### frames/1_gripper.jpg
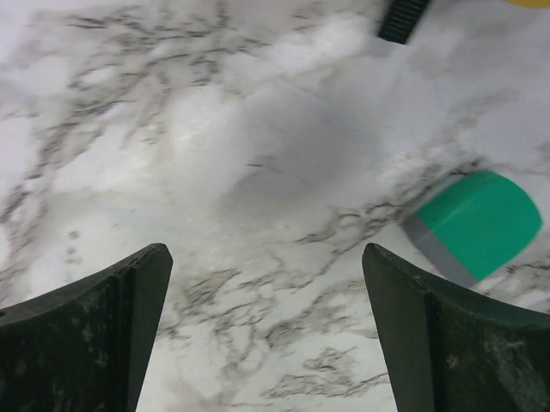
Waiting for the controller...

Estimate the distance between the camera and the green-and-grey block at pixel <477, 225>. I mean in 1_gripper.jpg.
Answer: 157 mm, roughly.
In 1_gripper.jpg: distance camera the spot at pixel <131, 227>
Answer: The spot at pixel <131, 227> sits about 197 mm away.
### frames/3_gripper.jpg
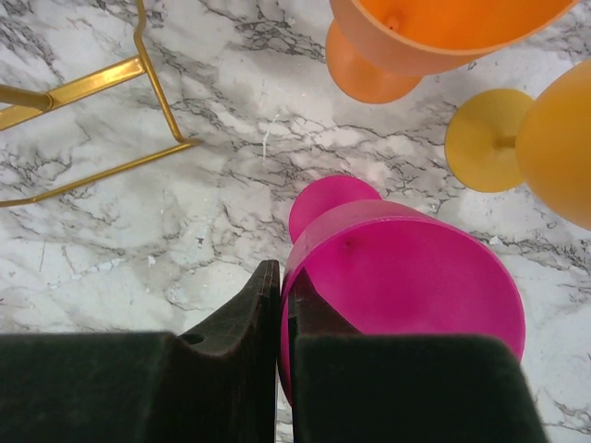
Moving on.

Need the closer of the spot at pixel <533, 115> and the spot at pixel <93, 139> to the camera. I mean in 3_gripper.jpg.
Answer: the spot at pixel <533, 115>
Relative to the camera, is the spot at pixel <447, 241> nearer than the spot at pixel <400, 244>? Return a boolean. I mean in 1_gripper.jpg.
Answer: True
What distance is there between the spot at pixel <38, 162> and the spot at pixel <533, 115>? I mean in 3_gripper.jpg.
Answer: 342 mm or so.
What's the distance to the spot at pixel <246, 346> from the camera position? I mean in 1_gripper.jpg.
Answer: Depth: 219 mm.
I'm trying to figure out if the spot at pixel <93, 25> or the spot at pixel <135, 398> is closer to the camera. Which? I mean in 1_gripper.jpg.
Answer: The spot at pixel <135, 398> is nearer.
